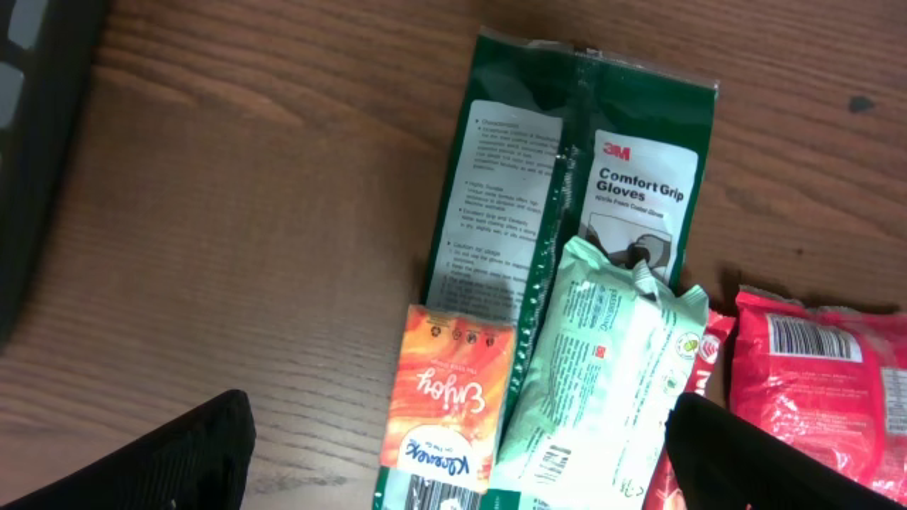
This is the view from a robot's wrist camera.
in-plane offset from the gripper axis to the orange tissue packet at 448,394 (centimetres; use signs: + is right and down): (-0.3, 7.2)
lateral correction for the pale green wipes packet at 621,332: right
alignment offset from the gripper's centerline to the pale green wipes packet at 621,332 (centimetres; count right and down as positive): (7.7, 5.4)
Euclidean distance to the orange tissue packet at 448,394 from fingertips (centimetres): 11.2
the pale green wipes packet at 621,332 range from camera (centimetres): 21.5
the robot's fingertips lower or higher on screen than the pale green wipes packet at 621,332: lower
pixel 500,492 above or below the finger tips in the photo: below
